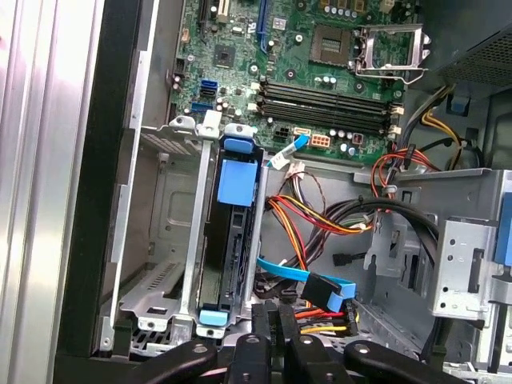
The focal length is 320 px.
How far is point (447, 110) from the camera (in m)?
0.35
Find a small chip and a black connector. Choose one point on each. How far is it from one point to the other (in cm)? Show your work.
Small chip: pixel (280, 23), depth ≈ 33.2 cm
Black connector: pixel (318, 288), depth ≈ 15.2 cm
Gap in the image plane ≈ 22.7 cm
Depth gap = 33.2 − 15.2 = 18.0 cm
Total distance = √(gap in the image plane² + depth gap²) = √(22.7² + 18.0²) = 29.0 cm
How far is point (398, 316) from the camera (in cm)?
29.6
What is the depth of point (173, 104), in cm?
32.2
